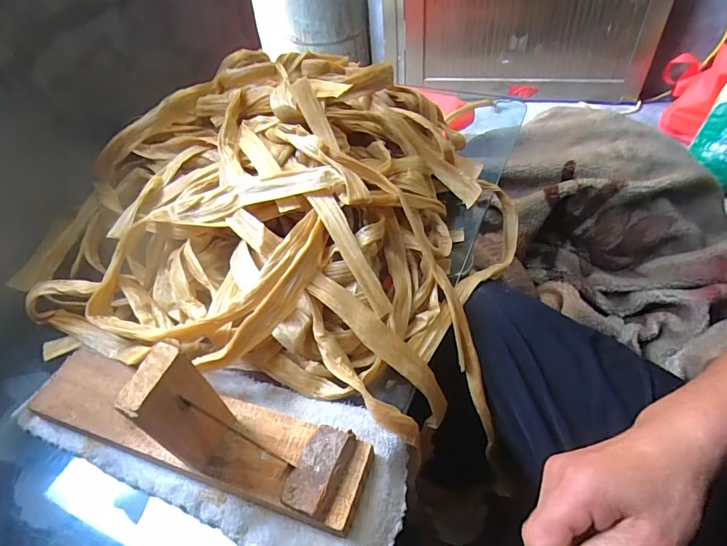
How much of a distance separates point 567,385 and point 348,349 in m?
0.19

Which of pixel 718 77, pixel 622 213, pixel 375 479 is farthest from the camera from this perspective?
pixel 718 77

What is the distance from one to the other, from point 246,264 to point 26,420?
217 millimetres

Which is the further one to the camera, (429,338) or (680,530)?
(429,338)

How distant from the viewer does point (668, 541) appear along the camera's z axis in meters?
0.23

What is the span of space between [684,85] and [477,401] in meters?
1.72

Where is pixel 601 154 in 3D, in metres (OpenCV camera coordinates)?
(0.431, -0.215, 0.788)

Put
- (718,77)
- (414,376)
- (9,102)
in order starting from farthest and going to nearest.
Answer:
(718,77) > (9,102) > (414,376)

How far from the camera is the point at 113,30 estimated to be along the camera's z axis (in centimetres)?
57.0

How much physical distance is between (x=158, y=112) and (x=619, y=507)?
0.55 meters

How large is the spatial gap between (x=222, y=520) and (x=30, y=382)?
23.9cm

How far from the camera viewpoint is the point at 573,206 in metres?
0.75

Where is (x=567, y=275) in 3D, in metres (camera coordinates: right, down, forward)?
(0.347, 0.004, 0.750)

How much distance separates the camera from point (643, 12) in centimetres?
143.5

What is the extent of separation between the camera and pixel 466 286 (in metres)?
0.43

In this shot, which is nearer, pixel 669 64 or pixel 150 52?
pixel 150 52

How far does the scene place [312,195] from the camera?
389mm

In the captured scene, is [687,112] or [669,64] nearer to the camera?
[687,112]

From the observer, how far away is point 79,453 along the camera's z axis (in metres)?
0.36

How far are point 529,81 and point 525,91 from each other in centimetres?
4.7

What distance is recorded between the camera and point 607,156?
78.2 centimetres

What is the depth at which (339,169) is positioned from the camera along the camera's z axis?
374 millimetres

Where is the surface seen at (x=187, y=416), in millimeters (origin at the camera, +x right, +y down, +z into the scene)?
(-111, 90, 285)
